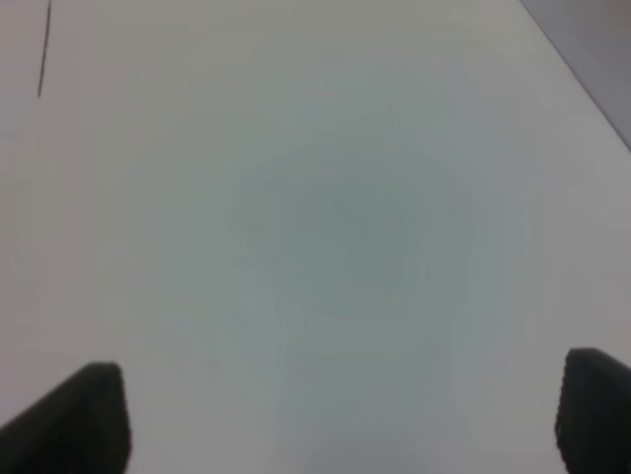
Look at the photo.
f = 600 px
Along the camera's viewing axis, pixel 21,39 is 613 millimetres out.
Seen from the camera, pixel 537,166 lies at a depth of 497 millimetres.
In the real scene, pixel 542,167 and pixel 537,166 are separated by 4 millimetres, point to point.
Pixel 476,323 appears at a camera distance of 405 millimetres.
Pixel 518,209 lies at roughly 467 millimetres from the camera.
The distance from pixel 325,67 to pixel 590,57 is 241 millimetres.
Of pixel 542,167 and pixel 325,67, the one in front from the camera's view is pixel 542,167.
